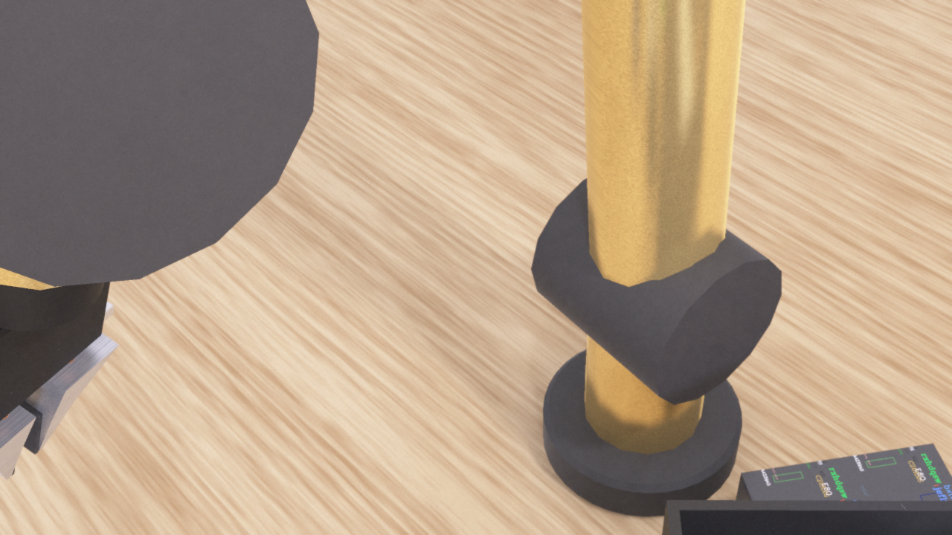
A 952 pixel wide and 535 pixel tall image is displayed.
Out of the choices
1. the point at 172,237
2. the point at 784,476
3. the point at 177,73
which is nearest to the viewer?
the point at 177,73

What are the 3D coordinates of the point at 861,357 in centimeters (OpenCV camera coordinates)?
(29.0, 6.8, 87.3)

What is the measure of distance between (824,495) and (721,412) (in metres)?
0.107

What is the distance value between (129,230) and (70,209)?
0.018 metres

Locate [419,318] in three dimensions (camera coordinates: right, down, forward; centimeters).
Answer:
(-4.5, 4.0, 92.0)

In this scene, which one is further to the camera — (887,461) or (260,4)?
(887,461)

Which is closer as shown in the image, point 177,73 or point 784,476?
point 177,73

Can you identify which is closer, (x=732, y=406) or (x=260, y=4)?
(x=260, y=4)

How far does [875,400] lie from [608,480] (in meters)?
0.224

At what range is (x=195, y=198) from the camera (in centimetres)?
30.9

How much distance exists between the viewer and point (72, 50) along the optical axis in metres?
0.264

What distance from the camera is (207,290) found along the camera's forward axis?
3.123 feet

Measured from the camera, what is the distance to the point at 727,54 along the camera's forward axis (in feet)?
1.838

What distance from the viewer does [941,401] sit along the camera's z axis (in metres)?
0.840

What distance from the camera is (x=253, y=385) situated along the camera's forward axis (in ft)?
2.873

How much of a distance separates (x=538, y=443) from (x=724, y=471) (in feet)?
0.434

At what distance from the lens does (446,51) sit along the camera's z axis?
3.913 feet

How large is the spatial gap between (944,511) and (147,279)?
647 mm

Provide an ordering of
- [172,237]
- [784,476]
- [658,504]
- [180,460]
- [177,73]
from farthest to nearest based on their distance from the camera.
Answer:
1. [180,460]
2. [658,504]
3. [784,476]
4. [172,237]
5. [177,73]

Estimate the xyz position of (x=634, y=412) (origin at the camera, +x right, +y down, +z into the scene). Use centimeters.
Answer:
(10.2, 9.4, 74.6)

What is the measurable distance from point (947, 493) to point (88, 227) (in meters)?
0.581

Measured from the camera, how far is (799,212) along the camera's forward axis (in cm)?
99.4

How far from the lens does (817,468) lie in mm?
720
